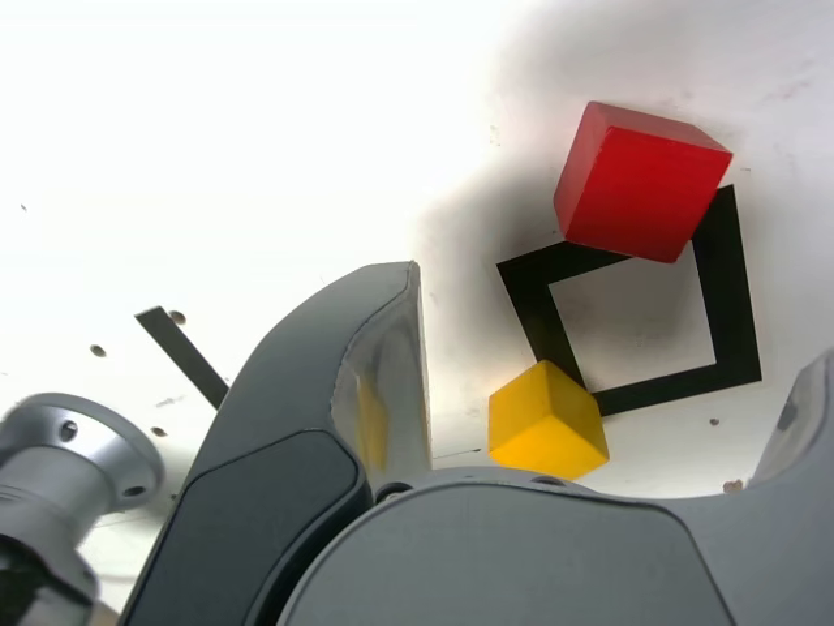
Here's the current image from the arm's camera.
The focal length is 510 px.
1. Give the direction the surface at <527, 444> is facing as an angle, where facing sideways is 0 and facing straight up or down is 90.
~89°
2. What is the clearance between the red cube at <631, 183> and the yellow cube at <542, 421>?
~3.2 inches
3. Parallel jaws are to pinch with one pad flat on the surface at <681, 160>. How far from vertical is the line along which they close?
~2°
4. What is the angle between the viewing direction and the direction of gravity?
~34°
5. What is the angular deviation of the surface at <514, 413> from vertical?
~6°
